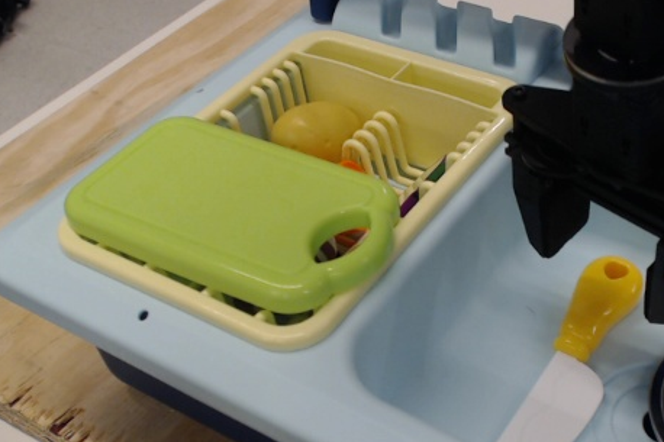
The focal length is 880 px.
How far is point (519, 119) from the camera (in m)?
0.321
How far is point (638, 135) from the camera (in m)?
0.266
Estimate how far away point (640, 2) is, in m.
0.230
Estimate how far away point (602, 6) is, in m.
0.243
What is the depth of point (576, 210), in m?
0.350
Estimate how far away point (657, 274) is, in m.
0.300
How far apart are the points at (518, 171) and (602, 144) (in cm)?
4.6
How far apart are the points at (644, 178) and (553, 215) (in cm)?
6.0
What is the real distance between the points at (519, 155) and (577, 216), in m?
0.049
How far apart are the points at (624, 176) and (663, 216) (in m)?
0.023
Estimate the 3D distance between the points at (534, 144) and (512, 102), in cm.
1.7
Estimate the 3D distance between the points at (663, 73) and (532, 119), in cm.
6.7
